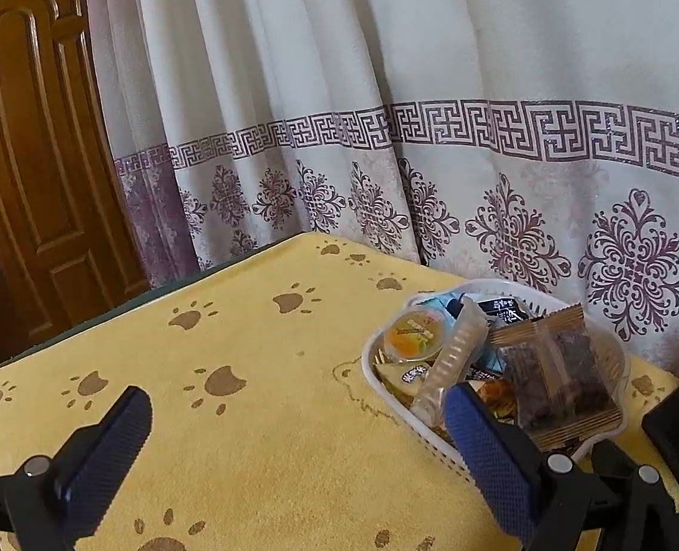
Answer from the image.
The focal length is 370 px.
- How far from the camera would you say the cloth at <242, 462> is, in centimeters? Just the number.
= 24.6
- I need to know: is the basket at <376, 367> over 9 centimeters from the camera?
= Yes
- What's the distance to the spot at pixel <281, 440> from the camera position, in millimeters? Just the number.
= 264
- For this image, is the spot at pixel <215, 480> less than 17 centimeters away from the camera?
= No
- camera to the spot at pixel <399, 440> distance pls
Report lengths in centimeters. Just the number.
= 25.3
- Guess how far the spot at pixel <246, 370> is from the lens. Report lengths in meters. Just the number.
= 0.343
